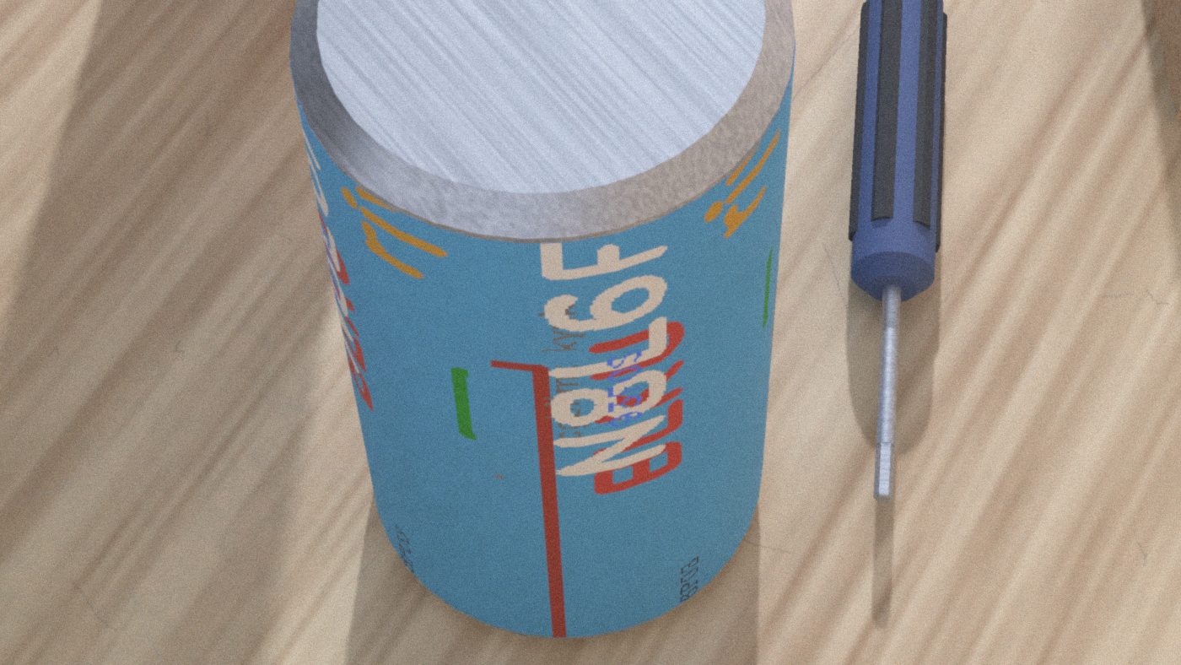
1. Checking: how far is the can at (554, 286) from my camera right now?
31.0 cm.
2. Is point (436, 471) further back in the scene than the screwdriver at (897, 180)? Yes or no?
No.
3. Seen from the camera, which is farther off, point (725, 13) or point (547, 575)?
Point (547, 575).
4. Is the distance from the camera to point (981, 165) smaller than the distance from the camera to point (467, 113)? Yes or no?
No.
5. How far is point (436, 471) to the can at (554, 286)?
6.0 cm.
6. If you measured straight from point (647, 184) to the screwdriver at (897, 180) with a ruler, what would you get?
13.8 cm.
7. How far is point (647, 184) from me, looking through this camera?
30.2 cm.
